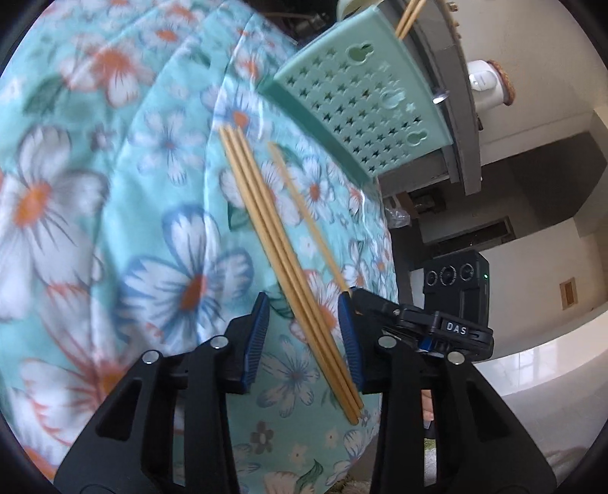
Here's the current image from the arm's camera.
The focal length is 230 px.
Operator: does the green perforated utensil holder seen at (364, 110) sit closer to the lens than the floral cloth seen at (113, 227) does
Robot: no
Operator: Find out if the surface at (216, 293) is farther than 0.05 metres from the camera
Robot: yes
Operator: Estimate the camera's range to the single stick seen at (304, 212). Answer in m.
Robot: 0.179 metres
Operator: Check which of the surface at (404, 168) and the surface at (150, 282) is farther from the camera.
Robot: the surface at (404, 168)
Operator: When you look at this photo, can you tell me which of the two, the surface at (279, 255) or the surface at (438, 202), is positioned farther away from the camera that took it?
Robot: the surface at (438, 202)
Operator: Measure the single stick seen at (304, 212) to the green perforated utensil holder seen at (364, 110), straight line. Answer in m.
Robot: 0.133 metres
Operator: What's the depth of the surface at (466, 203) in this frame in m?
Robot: 3.563 metres
